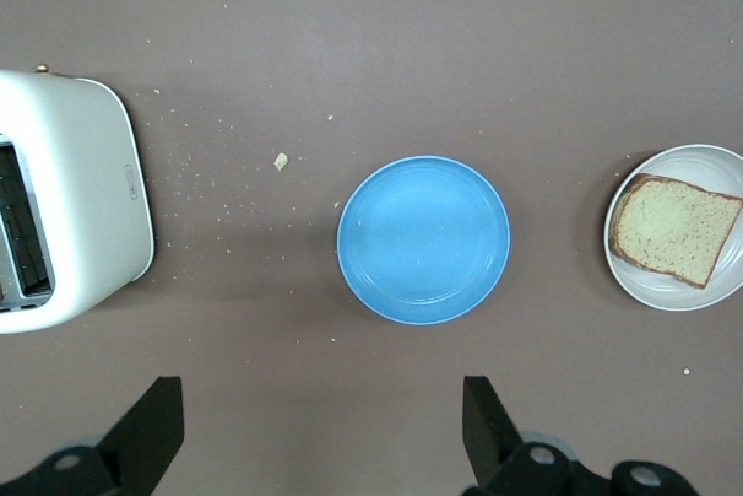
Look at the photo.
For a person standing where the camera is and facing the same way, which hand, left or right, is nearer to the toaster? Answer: Left.
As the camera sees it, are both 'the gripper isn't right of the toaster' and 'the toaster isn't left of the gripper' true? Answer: No.
